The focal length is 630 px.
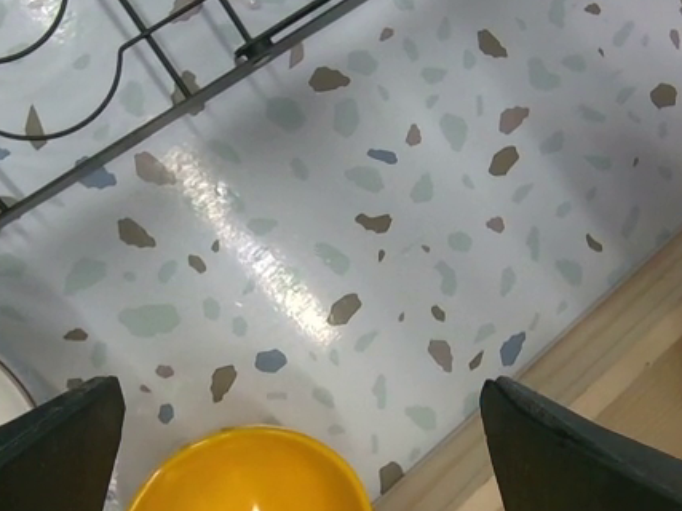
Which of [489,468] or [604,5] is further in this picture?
[604,5]

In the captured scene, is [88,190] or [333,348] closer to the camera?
[88,190]

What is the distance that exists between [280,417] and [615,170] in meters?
0.236

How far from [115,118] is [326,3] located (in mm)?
116

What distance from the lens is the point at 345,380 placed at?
1.059 ft

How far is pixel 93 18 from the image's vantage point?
0.921 ft

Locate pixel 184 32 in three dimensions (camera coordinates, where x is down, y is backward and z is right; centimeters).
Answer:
(-10.2, -29.4, -7.2)

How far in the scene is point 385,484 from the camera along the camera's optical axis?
0.331 meters

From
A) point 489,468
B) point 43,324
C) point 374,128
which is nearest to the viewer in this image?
point 43,324

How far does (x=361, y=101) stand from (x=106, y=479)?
236 mm

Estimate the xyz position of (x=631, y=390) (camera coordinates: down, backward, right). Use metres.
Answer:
(0.080, -0.375, 0.172)

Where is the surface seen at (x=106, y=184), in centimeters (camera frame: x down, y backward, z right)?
(-3.2, -28.3, -10.7)

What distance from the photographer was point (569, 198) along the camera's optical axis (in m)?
0.364

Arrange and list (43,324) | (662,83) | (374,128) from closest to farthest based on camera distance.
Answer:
(43,324) → (374,128) → (662,83)

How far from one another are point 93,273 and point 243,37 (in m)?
0.130

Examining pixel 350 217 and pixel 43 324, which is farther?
pixel 350 217

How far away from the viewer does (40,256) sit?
0.274m

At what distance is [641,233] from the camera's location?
1.249 ft

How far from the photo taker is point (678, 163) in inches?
15.25

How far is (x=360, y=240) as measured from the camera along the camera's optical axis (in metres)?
0.324

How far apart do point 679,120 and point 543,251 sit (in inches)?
4.65

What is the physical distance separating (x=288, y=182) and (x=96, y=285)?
10.3 centimetres

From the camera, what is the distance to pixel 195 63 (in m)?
0.295
